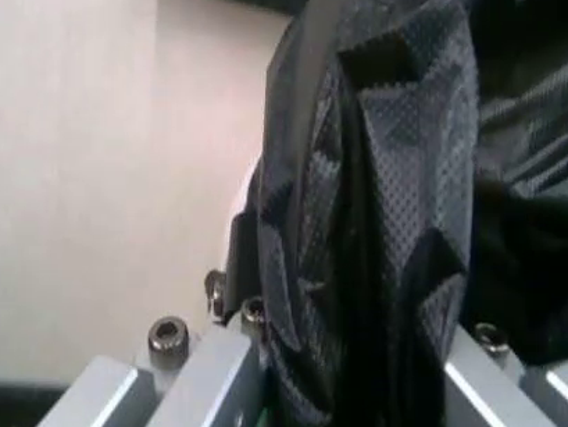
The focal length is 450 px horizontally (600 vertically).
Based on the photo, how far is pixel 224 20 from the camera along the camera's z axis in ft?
1.248

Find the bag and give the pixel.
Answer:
(371, 214)

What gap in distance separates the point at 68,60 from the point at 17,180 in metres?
0.101

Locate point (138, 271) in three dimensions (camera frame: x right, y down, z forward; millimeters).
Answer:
(-152, 46, 459)

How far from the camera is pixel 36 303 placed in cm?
44.8

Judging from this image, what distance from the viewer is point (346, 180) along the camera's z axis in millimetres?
84

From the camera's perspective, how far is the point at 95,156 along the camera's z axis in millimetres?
403

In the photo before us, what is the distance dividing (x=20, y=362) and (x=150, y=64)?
292 millimetres

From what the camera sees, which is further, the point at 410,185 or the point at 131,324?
the point at 131,324

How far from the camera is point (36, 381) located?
1.596 feet

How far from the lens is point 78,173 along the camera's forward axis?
40.5cm

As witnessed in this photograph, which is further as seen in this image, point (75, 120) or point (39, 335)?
point (39, 335)

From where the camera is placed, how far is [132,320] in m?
0.482

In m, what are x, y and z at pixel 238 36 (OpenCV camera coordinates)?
(-0.040, -0.115, 0.388)

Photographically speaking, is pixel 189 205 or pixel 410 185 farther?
pixel 189 205

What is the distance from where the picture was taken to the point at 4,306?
1.451 feet

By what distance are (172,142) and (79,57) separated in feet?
0.316

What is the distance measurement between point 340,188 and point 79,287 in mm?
434
